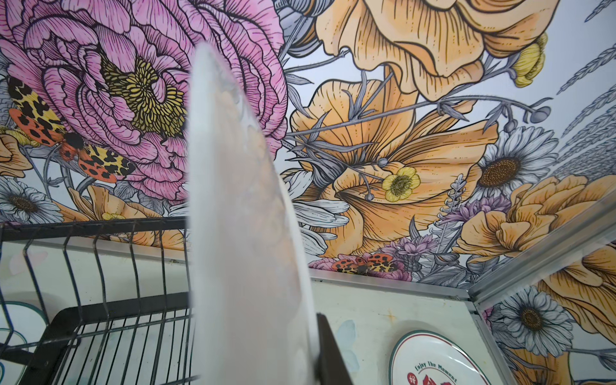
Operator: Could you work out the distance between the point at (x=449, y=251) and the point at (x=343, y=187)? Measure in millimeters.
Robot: Roughly 295 mm.
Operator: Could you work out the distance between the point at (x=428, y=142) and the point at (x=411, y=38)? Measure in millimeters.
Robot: Roughly 127 mm.
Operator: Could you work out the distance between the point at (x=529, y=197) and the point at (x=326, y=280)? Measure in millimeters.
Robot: Roughly 387 mm.
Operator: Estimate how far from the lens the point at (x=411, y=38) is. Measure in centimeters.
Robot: About 22.9 cm from the camera.
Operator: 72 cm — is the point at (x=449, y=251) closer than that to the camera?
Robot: Yep.
